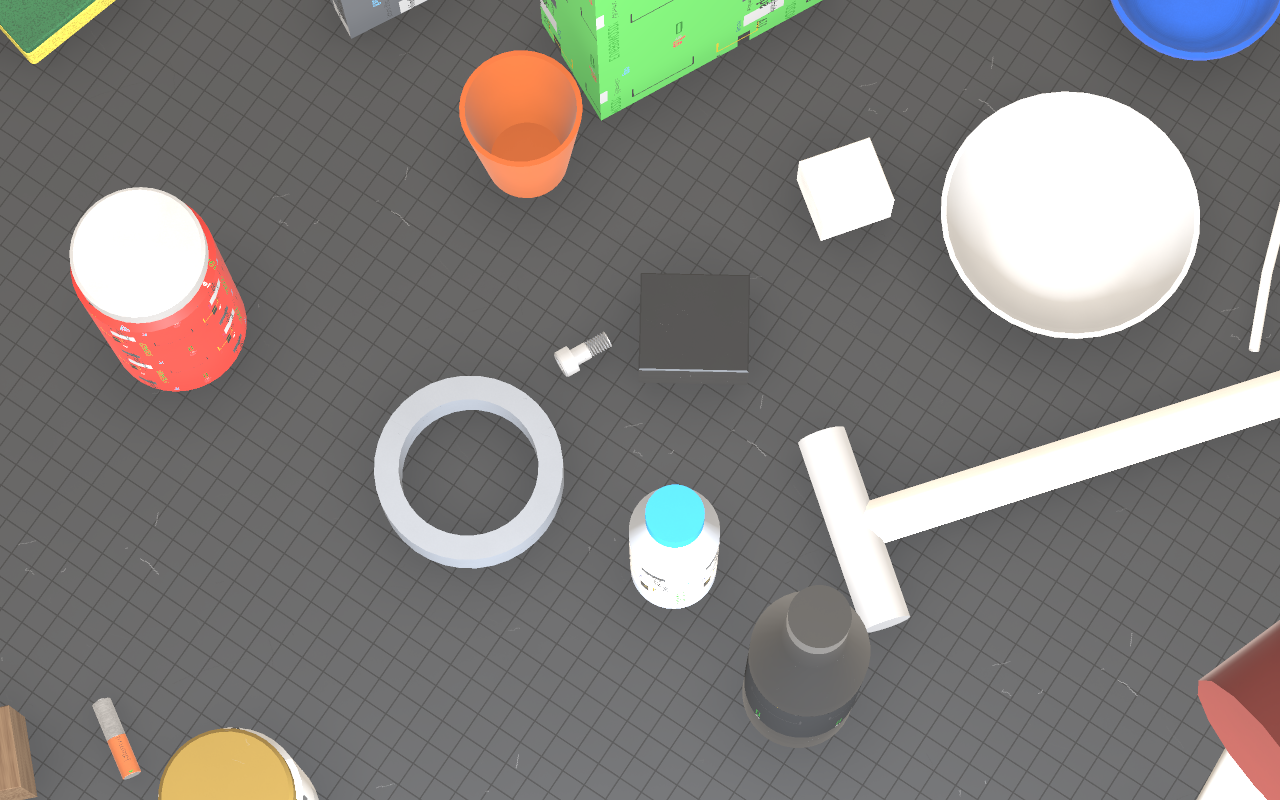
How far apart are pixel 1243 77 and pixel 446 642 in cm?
55.3

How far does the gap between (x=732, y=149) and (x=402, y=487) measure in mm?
268

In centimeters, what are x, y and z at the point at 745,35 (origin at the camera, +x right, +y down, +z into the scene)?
(6.0, -20.7, 173.8)

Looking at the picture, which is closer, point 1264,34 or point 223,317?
point 223,317

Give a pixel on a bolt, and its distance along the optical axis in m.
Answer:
[580,353], 1.691 m

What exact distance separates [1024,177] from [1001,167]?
1.6 cm

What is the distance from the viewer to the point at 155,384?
66.33 inches

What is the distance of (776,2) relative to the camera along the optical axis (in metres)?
1.715

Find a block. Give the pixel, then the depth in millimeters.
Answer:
(845, 189), 1693 millimeters

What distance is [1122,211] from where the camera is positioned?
171.9 cm

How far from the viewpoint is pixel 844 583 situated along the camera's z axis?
1672 millimetres

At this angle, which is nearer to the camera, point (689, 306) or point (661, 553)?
point (661, 553)

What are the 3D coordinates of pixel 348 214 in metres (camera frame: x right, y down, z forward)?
(-0.164, -0.104, 1.725)

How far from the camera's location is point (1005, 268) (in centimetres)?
171.0

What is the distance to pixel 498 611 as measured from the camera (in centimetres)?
166.9

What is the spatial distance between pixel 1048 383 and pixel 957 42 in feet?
0.676

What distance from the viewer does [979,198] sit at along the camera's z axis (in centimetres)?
171.3

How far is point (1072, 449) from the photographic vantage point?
166.4 cm
